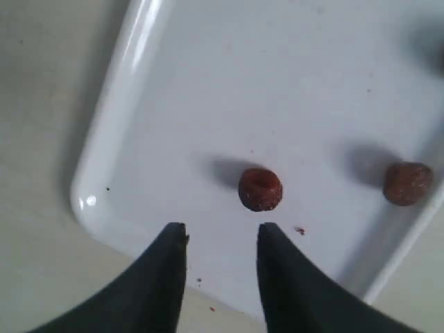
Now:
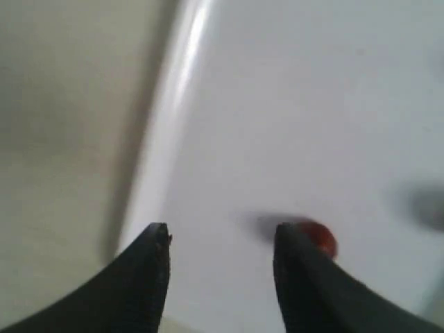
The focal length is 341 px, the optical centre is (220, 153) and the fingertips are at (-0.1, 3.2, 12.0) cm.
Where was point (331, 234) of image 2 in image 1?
[278, 180]
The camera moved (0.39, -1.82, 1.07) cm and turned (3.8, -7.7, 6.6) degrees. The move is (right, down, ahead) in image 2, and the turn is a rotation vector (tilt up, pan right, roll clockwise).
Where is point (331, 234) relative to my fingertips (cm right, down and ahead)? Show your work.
Same point in image 1: (278, 180)
Lens distortion: small
Without the rotation = (278, 180) rotated by (-3.8, 7.7, -6.6) degrees = (331, 194)
Parallax in y = 194 - 234 = -40 px
Pixels from centre = 194 - 153 = 41 px
Depth = (focal length * move down - pixels from centre * move ahead) / parallax = (341 * (-1.82) - 41 * 1.07) / (-40) = (-620.62 - 43.87) / (-40) = -664.49 / (-40) = 16.6 cm
Right of the camera = (x - centre x) * depth / focal length = (331 - 220) * 16.6 / 341 = 5.4 cm
Down from the camera = (y - centre y) * depth / focal length = (234 - 153) * 16.6 / 341 = 3.9 cm
Offset = (right, down, depth) - fingertips = (5.4, 3.9, 16.6) - (-0.1, 3.2, 12.0) = (5.5, 0.7, 4.6) cm
Would the fingertips close on that exact spot? no
